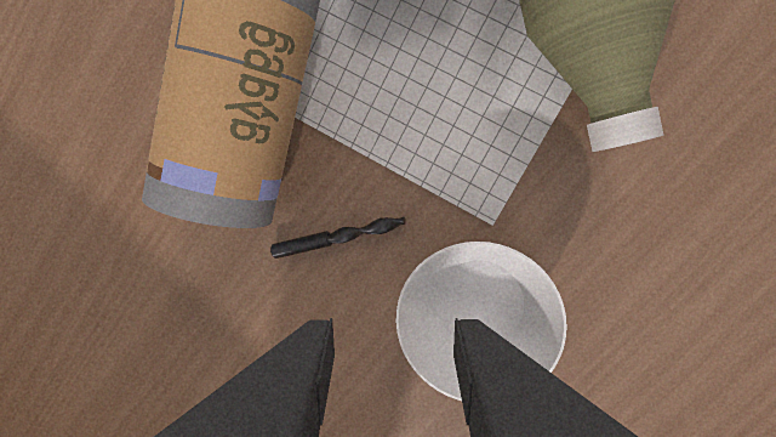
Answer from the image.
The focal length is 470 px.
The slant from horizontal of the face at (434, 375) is 76°.
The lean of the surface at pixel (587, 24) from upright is 54°.
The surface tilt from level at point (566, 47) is 57°.
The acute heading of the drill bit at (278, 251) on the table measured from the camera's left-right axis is 15°.
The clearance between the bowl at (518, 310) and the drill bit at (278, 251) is 0.030m.
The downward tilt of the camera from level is 77°.
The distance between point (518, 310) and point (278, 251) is 0.145m.
